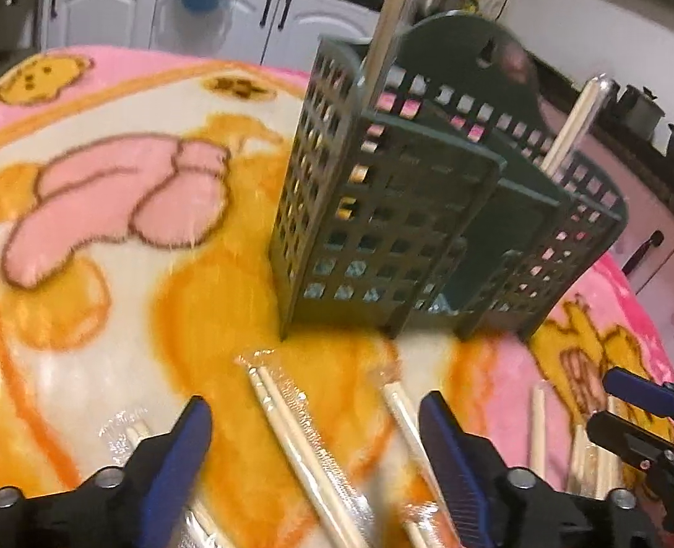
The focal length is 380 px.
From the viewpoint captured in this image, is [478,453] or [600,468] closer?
[478,453]

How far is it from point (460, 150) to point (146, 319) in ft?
0.480

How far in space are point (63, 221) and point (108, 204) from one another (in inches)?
1.20

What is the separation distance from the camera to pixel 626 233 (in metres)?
0.466

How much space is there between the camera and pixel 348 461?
0.139m

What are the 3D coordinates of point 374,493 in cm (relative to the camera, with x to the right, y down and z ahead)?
(1.6, 8.6, 13.3)

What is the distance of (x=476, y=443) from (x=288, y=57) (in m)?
1.407

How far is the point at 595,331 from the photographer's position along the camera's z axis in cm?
28.8

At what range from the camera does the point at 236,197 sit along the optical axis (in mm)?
239

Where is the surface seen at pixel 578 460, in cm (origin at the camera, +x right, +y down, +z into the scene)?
(14.9, 10.6, 17.5)

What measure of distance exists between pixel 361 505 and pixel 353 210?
112 mm

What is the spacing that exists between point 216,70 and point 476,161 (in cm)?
43.2

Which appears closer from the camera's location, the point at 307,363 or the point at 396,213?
the point at 396,213

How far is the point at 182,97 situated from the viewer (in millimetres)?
342

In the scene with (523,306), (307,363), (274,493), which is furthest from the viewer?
(523,306)

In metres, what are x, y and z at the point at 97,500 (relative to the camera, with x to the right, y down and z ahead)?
(-0.049, 0.046, 0.057)

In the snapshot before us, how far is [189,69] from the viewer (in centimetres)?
41.8

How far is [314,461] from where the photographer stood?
0.131 metres

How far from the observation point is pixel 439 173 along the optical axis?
133 mm

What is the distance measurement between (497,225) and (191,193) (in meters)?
0.180

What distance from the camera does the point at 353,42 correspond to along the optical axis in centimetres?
15.5

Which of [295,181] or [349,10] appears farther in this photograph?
[349,10]

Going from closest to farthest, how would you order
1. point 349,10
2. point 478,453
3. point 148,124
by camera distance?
point 478,453 → point 148,124 → point 349,10
